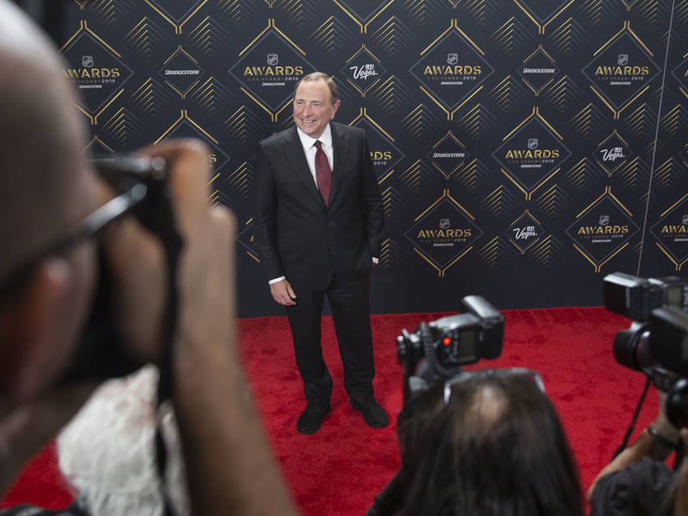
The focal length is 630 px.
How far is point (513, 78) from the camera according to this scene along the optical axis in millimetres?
4468

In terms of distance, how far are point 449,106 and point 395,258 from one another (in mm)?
1150

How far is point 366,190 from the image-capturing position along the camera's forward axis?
3281 mm

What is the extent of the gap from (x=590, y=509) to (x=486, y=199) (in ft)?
10.7

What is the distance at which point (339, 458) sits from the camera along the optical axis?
290cm

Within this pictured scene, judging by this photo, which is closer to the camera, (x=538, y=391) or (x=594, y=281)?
(x=538, y=391)

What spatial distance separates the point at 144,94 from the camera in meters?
4.23

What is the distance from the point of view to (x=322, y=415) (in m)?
3.21

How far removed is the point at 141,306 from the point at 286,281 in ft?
8.78

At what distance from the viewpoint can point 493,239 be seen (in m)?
4.73

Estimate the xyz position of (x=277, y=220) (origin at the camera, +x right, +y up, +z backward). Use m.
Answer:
(-0.35, 0.19, -3.26)

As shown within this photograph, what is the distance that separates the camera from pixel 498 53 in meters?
4.42

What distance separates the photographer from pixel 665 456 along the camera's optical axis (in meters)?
1.67

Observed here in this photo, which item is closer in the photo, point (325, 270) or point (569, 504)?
point (569, 504)

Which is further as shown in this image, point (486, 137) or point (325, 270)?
point (486, 137)

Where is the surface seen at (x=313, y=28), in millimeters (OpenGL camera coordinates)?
(-209, 1550, -4242)

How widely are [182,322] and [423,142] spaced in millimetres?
4112

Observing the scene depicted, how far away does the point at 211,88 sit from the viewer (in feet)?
14.0

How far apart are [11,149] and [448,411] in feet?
3.27

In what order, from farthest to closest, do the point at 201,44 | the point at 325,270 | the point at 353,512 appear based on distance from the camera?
the point at 201,44 > the point at 325,270 > the point at 353,512

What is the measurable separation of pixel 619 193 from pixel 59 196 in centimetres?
487

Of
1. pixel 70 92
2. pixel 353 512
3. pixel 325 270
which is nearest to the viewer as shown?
pixel 70 92

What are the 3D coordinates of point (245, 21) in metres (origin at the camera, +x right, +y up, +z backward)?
(-0.66, 1.59, -4.19)
